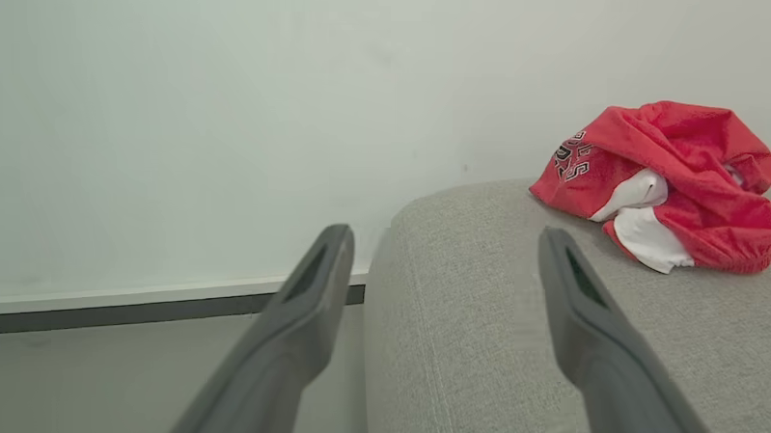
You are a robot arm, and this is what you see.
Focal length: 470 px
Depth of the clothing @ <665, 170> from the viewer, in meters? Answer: Approximately 0.341 meters.
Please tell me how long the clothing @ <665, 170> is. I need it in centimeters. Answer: About 20.0 centimeters, I think.
